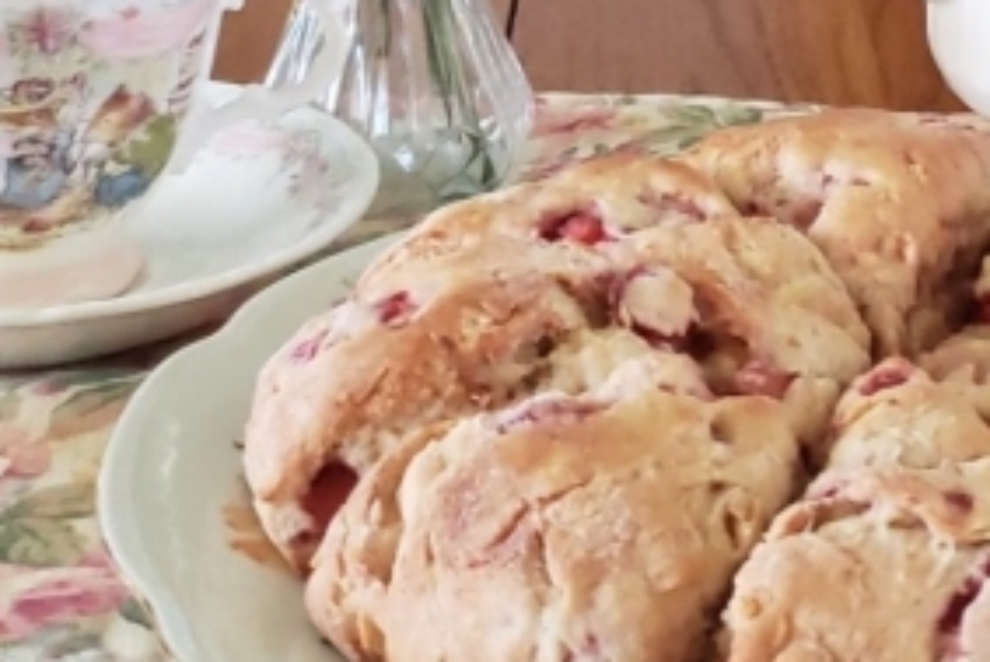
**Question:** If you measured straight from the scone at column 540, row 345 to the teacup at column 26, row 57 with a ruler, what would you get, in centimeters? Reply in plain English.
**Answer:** Around 15.5 cm, point to point.

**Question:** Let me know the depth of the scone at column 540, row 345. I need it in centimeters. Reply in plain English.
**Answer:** It's about 64.8 cm away.

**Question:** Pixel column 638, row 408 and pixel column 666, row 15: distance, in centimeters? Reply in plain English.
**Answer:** Roughly 36.3 cm in a straight line.

